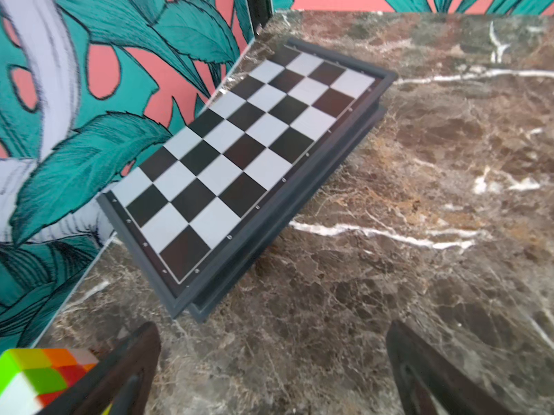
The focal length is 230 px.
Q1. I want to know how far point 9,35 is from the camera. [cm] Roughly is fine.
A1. 17

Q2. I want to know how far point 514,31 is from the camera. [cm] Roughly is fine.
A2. 26

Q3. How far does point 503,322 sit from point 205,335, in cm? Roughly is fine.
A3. 19

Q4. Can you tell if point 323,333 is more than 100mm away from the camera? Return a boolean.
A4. true

